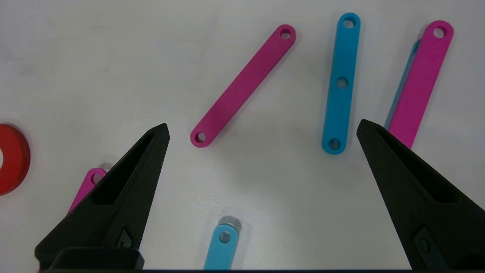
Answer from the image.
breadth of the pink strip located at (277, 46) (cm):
1.9
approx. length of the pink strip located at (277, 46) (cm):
12.8
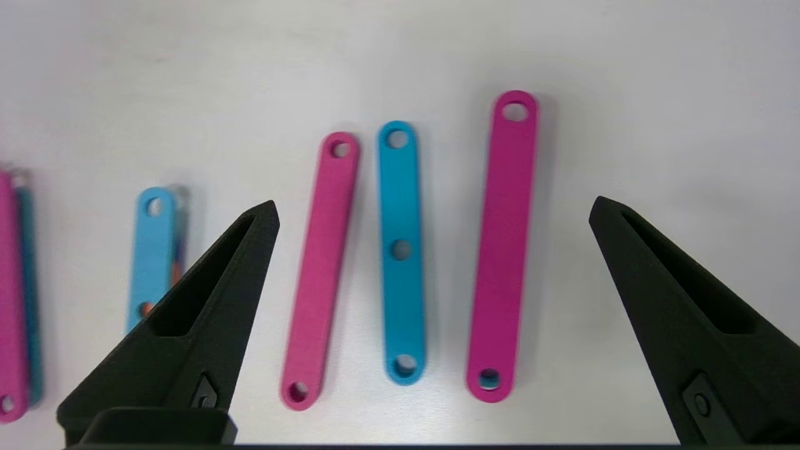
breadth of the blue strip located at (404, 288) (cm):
1.8
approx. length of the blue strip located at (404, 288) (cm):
11.7
